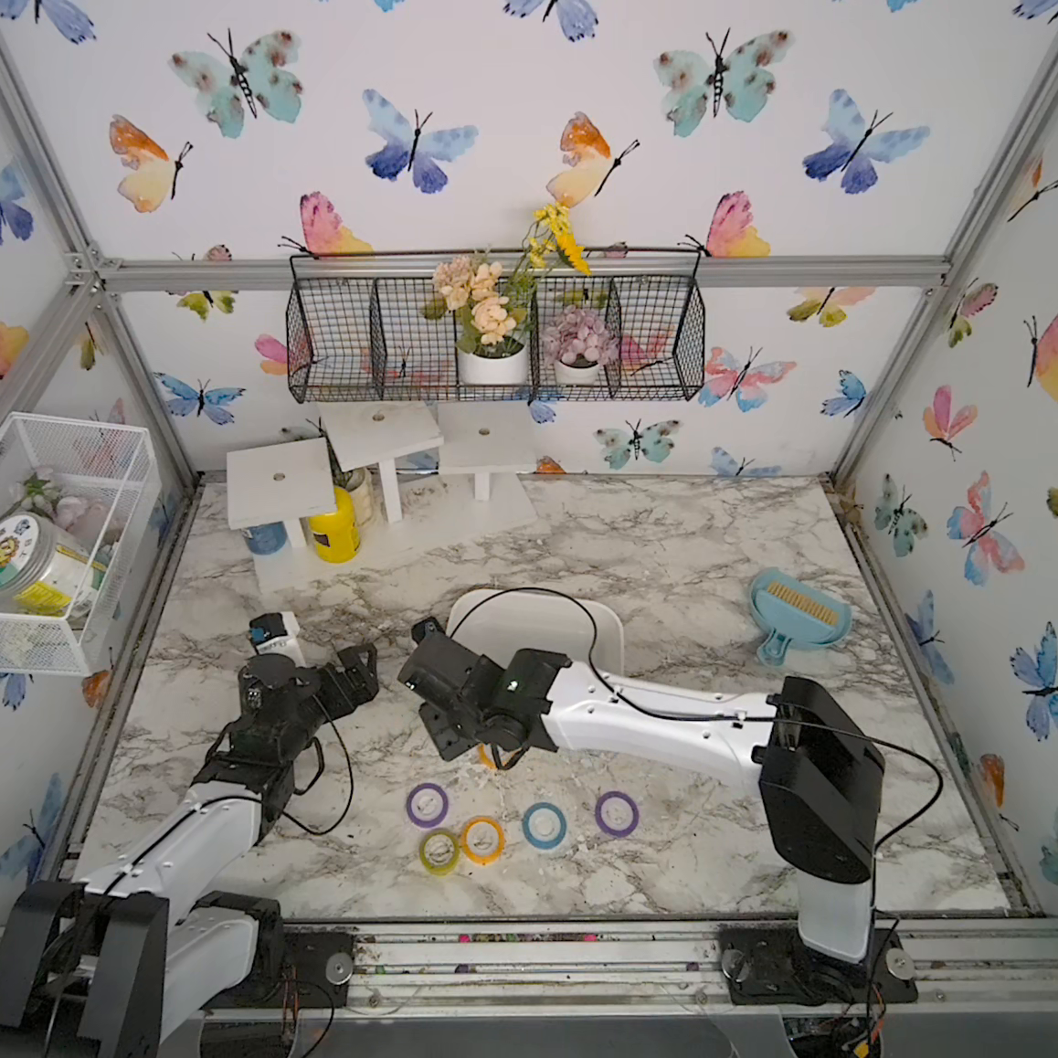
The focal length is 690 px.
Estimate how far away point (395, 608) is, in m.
1.063
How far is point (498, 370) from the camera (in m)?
0.939
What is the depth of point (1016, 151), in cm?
82.6
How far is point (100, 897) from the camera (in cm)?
45.2
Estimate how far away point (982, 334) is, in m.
0.940
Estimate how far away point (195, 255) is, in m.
0.957
